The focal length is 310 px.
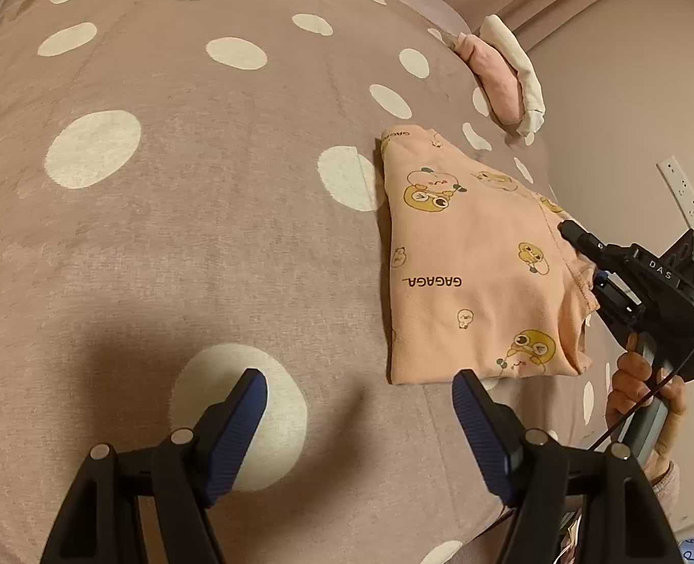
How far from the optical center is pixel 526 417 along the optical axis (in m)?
0.23

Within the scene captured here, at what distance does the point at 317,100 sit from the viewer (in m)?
0.26

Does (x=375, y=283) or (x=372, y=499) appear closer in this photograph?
(x=372, y=499)

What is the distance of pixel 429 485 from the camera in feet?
0.50

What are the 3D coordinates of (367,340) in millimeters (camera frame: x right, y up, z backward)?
(11, -33, -175)

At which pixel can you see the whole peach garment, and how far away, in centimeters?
(470,276), 18.6 centimeters

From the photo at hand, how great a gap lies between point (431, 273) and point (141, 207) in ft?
0.56

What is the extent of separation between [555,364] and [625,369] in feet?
0.24

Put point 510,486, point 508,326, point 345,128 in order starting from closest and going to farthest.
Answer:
point 510,486 → point 508,326 → point 345,128

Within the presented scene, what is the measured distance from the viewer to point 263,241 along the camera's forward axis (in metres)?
0.17

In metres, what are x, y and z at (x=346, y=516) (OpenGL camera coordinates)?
(-0.002, -0.115, -0.122)

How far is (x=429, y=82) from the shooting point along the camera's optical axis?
456 mm

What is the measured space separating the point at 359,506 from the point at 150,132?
0.24 m

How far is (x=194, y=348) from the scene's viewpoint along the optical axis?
0.12 m

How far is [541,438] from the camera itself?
0.07 meters

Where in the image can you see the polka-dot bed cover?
[159, 246]

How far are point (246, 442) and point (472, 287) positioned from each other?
155 mm

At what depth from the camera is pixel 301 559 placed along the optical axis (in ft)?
0.33

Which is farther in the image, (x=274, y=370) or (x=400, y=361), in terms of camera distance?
(x=400, y=361)
